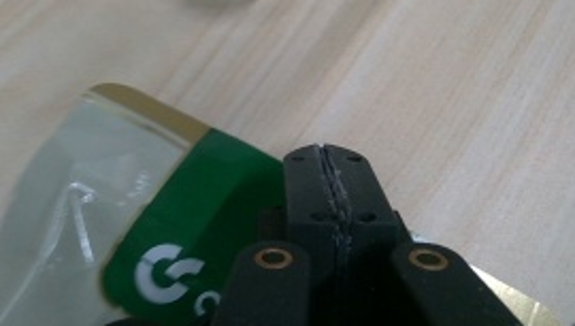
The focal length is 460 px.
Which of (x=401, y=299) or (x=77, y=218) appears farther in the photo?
(x=77, y=218)

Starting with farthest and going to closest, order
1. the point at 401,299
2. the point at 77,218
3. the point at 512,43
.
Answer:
1. the point at 512,43
2. the point at 77,218
3. the point at 401,299

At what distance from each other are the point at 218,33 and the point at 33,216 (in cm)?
6.7

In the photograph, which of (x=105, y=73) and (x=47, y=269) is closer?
(x=47, y=269)

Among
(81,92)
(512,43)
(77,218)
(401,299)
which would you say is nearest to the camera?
(401,299)

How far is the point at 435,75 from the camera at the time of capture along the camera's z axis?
133 mm

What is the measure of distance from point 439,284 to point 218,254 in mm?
43

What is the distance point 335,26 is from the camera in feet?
0.439

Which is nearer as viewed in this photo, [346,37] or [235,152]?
[235,152]

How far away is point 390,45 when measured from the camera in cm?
13.4

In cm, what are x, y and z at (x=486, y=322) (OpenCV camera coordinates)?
(2.5, 2.0, 5.8)

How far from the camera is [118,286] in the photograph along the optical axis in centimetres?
8.8

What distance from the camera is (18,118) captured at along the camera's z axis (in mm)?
115

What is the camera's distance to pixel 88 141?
93 mm

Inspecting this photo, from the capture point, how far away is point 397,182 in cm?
12.2

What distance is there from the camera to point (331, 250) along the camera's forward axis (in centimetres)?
7.7

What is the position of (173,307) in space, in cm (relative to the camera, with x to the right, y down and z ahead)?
(-2.2, 2.7, 8.8)

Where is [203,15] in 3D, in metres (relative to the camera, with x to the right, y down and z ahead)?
(-0.024, -0.042, 0.130)

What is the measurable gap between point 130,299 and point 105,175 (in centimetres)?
2.4

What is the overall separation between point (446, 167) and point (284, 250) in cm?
6.8

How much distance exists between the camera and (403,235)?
8.2cm

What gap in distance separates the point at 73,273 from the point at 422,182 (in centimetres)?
8.5

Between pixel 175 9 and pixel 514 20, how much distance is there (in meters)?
0.102
